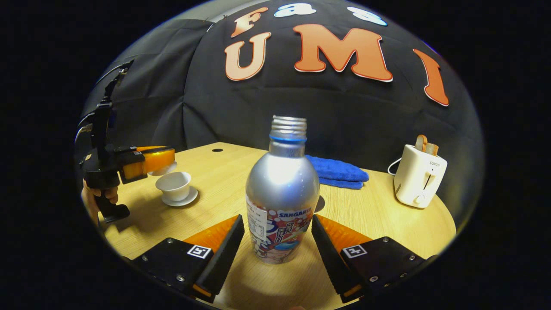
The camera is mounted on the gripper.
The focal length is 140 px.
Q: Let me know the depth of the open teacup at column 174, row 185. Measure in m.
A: Roughly 0.260 m.
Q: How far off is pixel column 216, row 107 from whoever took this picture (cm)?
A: Estimated at 65.3 cm.
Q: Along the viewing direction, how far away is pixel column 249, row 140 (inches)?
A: The depth is 25.9 in.
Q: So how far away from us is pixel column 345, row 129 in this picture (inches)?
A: Close to 17.4 in.
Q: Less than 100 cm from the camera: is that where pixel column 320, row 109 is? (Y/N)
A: Y.
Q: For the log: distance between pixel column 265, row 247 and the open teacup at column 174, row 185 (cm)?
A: About 27.6 cm apart.
